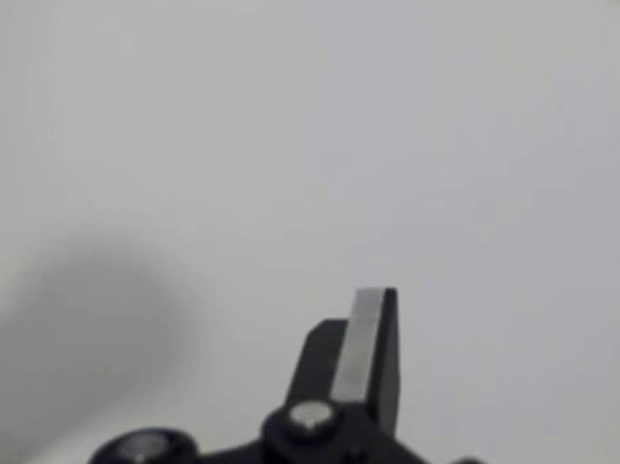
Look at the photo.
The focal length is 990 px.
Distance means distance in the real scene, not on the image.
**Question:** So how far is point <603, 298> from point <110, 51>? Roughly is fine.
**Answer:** Around 23cm

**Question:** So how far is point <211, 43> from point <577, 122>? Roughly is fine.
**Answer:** Around 15cm

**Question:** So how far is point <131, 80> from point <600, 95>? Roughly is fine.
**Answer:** Around 19cm

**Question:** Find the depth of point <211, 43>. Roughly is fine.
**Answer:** Around 41cm

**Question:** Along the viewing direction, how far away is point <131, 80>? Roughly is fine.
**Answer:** Around 42cm

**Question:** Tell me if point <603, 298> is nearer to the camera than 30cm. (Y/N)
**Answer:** N

